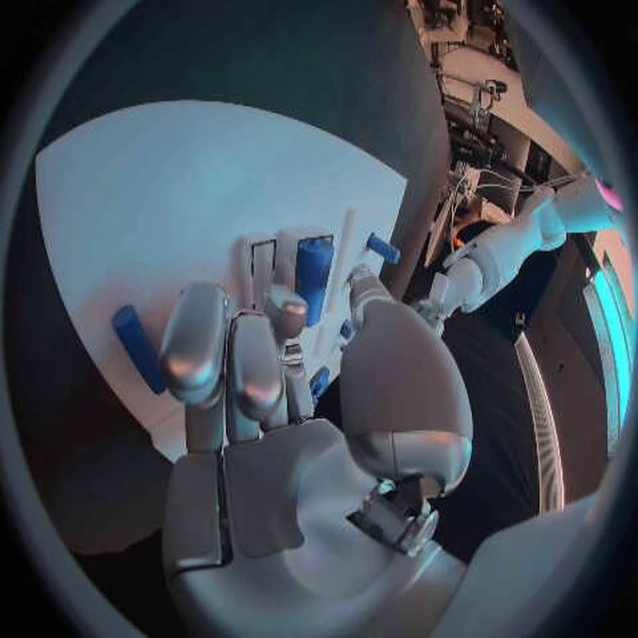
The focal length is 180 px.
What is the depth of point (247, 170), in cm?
9.1
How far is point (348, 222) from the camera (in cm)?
18.8
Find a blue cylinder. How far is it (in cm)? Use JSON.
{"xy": [313, 258], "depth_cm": 12.9}
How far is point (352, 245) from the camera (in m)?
0.212
